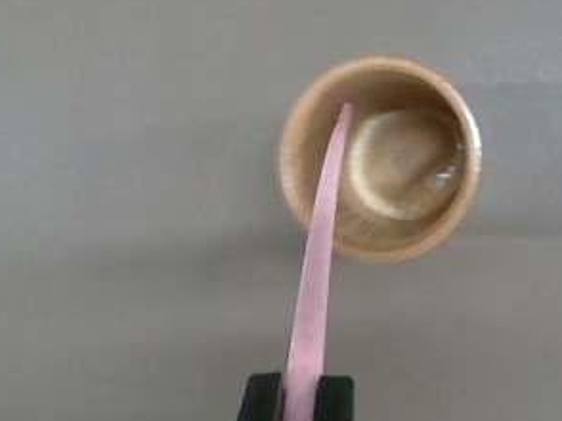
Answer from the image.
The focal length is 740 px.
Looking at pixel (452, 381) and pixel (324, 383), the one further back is pixel (452, 381).
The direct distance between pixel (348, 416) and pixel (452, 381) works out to 288 millimeters.
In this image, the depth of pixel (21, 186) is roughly 480 millimeters.
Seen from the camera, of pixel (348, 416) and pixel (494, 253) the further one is pixel (494, 253).
